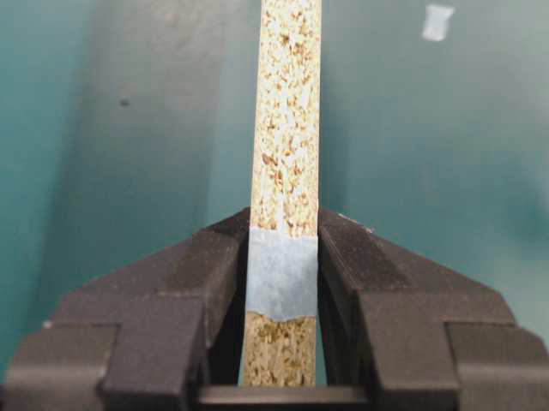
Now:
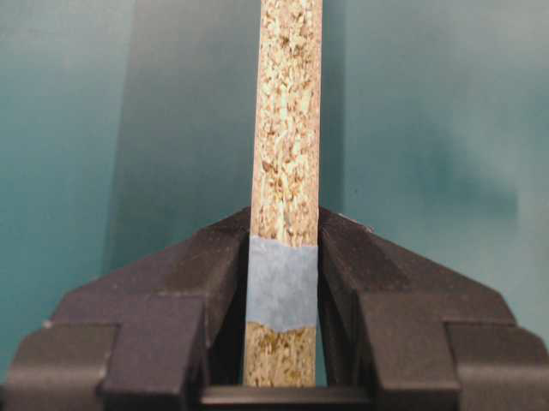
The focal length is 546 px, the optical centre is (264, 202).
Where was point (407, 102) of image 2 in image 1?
[507, 168]
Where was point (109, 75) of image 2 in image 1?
hidden
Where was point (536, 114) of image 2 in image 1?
out of view
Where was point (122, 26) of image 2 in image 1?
hidden
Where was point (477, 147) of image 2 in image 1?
out of view
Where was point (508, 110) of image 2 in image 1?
out of view
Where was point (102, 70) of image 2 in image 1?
hidden
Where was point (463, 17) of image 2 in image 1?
out of view
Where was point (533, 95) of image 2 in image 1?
out of view
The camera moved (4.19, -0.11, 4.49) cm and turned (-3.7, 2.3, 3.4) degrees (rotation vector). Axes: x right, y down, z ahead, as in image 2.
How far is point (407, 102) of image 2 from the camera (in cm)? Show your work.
Match in image 1: (507, 168)
Lens distortion: small
Without the rotation = (507, 168) rotated by (3.7, -2.3, -3.4) degrees = (479, 120)
Parallax in x = 479 - 407 = 72 px
Pixels from centre = 479 - 264 = 215 px
Depth = (focal length * move right - pixels from centre * move ahead) / parallax = (546 * 4.19 - 215 * 4.49) / 72 = (2287.74 - 965.35) / 72 = 1322.39 / 72 = 18.4 cm
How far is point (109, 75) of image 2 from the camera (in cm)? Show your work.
Match in image 1: hidden, so can't triangulate
Depth by eye: about 17.6 cm
